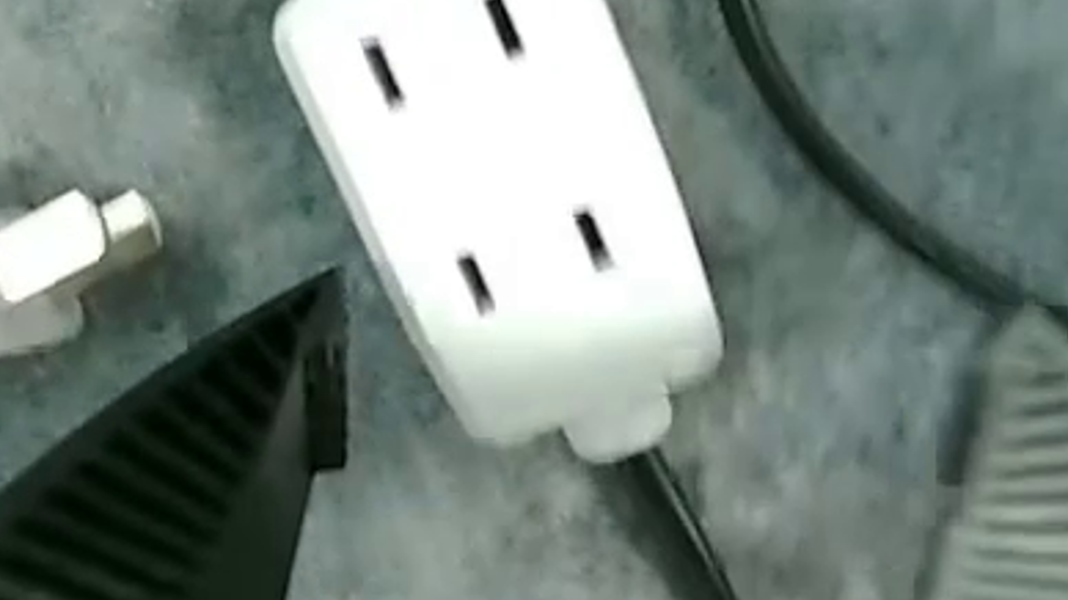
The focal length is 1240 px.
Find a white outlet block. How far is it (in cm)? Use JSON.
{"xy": [505, 158], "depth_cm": 11.7}
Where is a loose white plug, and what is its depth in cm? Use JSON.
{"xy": [9, 268], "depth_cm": 13.2}
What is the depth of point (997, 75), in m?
0.128
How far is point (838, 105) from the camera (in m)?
0.130
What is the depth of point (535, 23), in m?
0.114
